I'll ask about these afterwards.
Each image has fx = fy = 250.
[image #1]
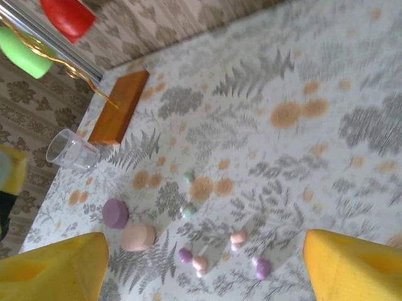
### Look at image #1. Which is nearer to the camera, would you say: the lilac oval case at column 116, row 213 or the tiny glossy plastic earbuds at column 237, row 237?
Between the lilac oval case at column 116, row 213 and the tiny glossy plastic earbuds at column 237, row 237, the one closer to the camera is the tiny glossy plastic earbuds.

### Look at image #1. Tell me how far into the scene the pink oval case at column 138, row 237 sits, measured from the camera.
From where the picture was taken, the pink oval case at column 138, row 237 is about 38.3 cm away.

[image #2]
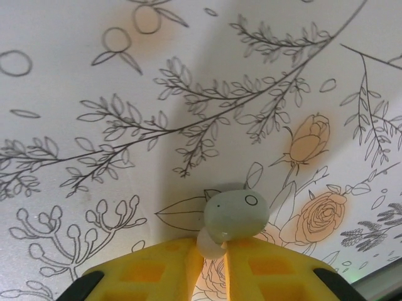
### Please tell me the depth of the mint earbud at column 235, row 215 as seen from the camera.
From the lens, the mint earbud at column 235, row 215 is about 8.1 cm away.

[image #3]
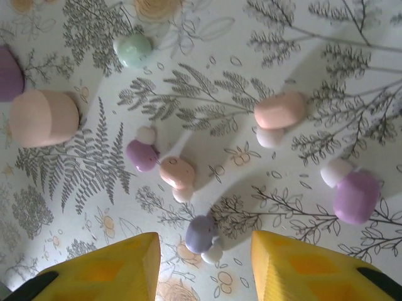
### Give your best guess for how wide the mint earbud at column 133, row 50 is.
The physical width of the mint earbud at column 133, row 50 comes out to 2.1 cm.

